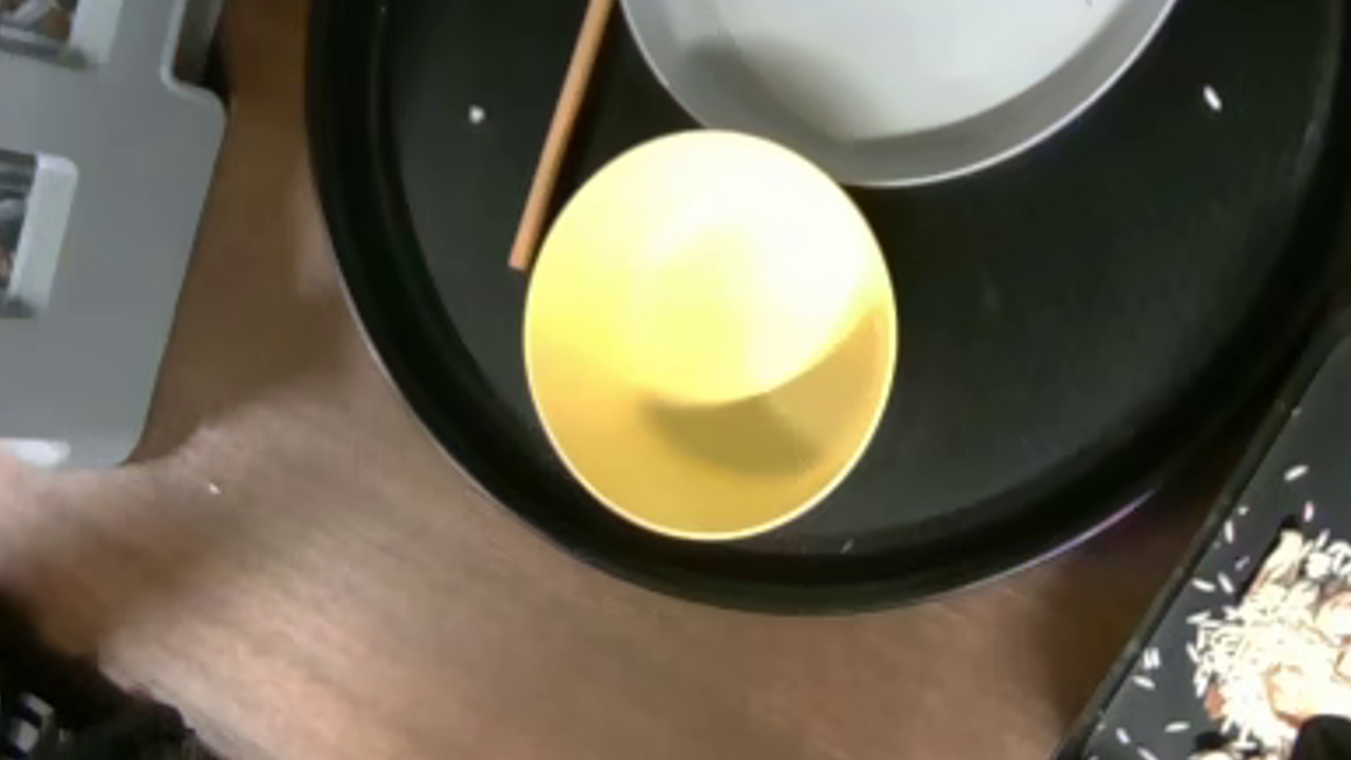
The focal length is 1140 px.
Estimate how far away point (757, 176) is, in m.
0.35
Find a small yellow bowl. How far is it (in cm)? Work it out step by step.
Location: (715, 302)
Edge pixels: (710, 134), (710, 537)
Apparent size = 537 - 134 = 403 px
True size ≈ 12.1 cm
Depth = focal length × true size / apparent size = 1140 × 12.1 / 403 = 34.2 cm
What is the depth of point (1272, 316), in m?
0.32
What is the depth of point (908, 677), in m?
0.36
